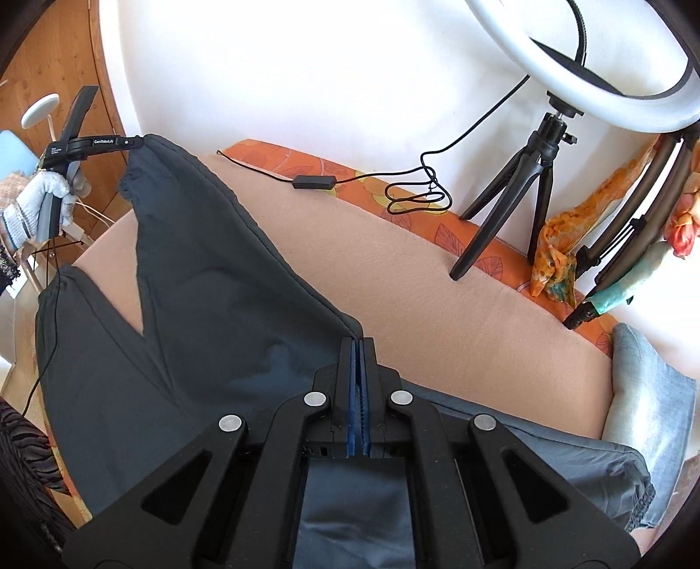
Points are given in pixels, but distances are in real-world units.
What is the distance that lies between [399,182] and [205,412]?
1.263ft

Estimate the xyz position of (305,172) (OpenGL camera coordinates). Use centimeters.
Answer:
(-7.7, 17.2, -41.8)

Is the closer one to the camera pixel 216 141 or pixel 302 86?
pixel 302 86

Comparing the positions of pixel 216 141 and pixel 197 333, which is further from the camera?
pixel 216 141

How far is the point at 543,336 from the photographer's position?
247 millimetres

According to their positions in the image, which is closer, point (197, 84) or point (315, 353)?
point (315, 353)

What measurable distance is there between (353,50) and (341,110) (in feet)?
0.334

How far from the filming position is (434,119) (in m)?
0.281

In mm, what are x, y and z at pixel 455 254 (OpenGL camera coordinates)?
(130, 28, -319)

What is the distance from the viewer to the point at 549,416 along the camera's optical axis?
0.194m

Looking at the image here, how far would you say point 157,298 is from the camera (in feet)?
0.779

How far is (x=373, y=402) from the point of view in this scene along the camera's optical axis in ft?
0.256

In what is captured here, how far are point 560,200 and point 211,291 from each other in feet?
1.277

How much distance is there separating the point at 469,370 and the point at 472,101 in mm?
290

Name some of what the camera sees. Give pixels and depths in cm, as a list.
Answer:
- pants (197, 315): 22.3 cm

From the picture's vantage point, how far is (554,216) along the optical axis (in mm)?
252

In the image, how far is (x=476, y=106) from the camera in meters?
0.236

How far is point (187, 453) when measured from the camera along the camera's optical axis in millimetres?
48
